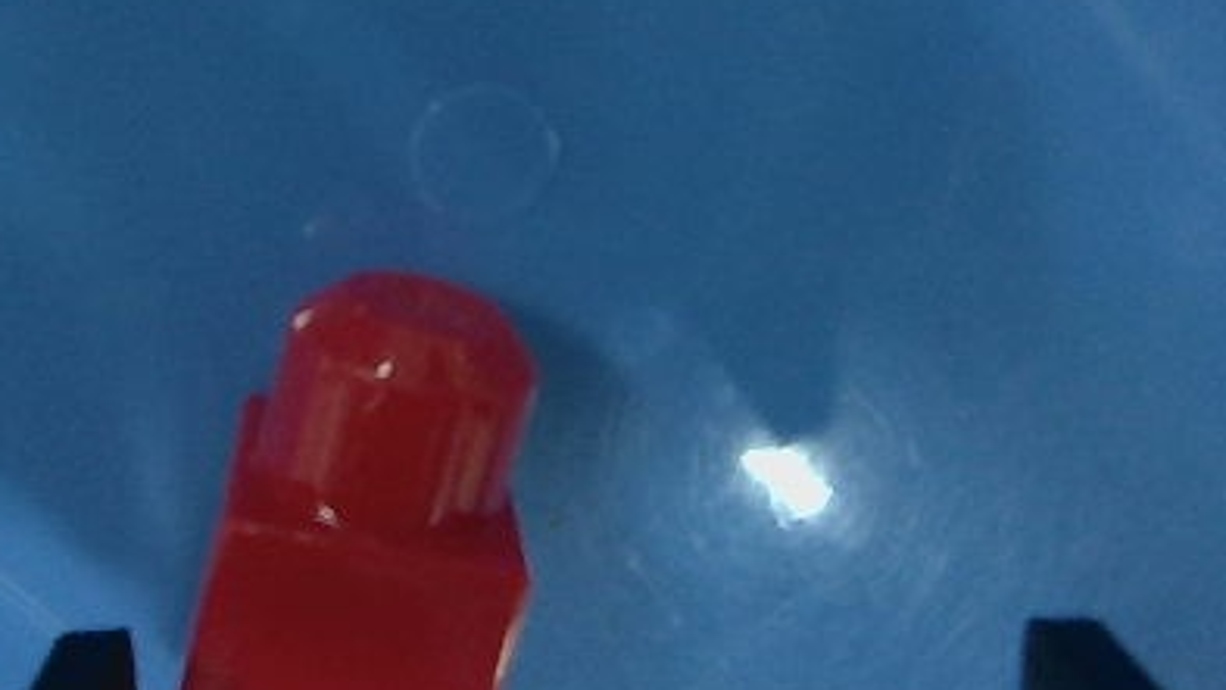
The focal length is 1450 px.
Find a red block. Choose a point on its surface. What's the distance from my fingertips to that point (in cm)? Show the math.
Where the fingertips would meet: pixel (569, 656), depth ≈ 16.0 cm
Red block: pixel (363, 601), depth ≈ 14.0 cm
Forward = object depth - fingertip depth = 14.0 - 16.0 = -2.0 cm
Right of the fingertips ≈ -2.2 cm
Down from the fingertips ≈ -1.3 cm
Straight-line distance = sqrt(forward^2 + right^2 + down^2) = sqrt((-2.0)^2 + (-2.2)^2 + (-1.3)^2) = 3.2 cm
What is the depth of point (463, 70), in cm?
15.9
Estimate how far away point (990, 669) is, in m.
0.18
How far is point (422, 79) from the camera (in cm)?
15.9
